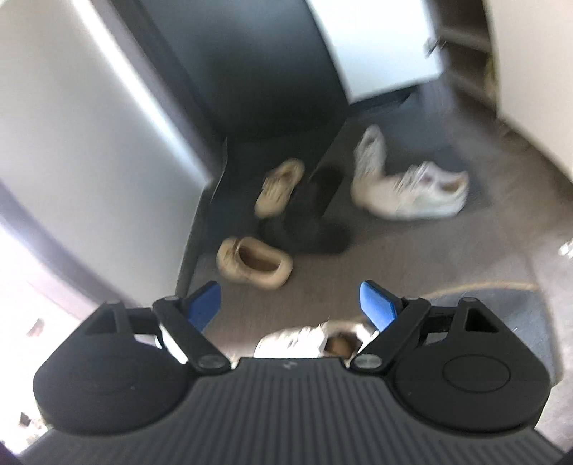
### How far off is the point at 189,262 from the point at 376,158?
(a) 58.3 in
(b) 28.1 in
(b)

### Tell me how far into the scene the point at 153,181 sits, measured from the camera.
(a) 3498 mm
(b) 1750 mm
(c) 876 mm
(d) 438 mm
(c)

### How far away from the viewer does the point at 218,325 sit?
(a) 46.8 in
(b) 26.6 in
(b)

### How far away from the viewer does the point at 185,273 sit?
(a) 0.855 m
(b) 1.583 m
(a)

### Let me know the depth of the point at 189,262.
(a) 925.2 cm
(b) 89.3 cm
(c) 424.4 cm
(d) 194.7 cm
(b)

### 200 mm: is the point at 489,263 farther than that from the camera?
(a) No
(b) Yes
(b)

